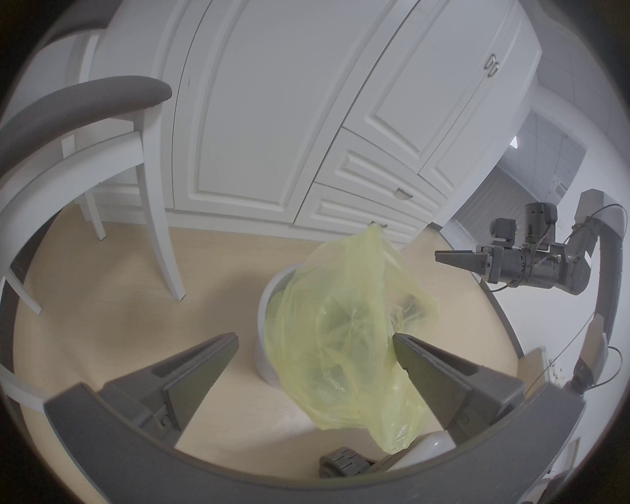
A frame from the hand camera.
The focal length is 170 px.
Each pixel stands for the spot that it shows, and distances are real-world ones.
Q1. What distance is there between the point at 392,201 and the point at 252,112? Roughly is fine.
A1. Looks like 602 millimeters.

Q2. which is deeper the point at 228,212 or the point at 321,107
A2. The point at 228,212.

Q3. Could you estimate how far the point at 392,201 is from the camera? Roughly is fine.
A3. About 665 millimeters from the camera.

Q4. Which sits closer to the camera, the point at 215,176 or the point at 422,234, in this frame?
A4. I'd say the point at 215,176.

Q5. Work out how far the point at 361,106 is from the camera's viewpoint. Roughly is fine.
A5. Roughly 350 millimeters from the viewpoint.

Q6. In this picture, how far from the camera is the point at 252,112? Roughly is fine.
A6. 306 millimeters from the camera.

